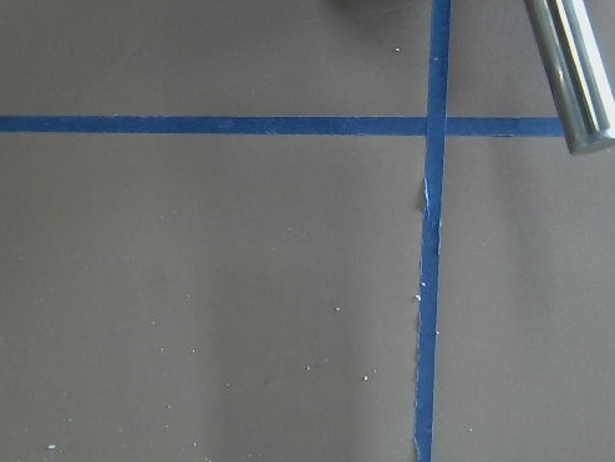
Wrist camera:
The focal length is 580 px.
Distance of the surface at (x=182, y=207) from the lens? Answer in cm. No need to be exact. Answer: 34 cm
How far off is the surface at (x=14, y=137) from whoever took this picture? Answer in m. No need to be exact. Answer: 0.36 m
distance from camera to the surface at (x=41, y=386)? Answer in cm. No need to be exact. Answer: 37 cm
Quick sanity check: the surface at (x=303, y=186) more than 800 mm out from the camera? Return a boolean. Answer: false
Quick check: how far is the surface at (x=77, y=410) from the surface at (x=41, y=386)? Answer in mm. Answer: 28 mm
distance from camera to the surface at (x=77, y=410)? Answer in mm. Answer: 365 mm
